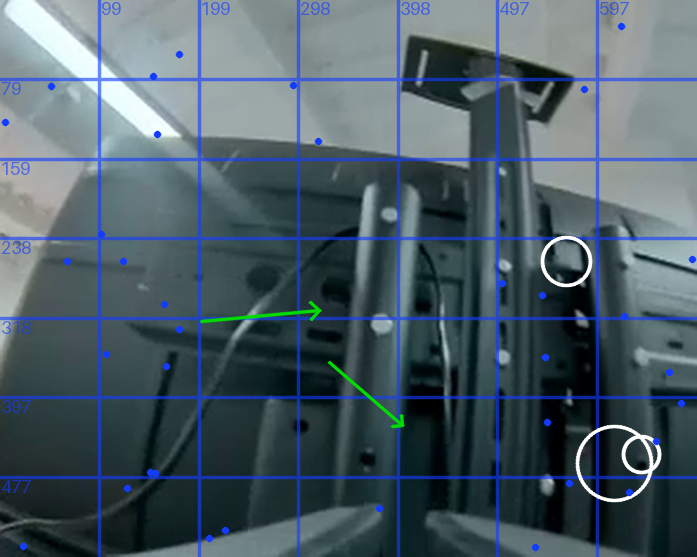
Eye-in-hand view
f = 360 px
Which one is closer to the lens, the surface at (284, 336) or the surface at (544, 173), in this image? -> The surface at (284, 336).
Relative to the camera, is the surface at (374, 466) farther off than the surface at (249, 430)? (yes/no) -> No.
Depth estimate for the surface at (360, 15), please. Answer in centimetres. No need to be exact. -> Approx. 144cm.
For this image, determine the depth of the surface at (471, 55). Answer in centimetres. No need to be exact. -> Approx. 48cm.
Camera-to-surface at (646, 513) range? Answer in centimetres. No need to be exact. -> Approx. 18cm.
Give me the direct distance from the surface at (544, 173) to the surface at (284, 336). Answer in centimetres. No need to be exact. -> Approx. 186cm.
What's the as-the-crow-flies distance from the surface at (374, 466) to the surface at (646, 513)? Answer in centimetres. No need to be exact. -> Approx. 22cm.
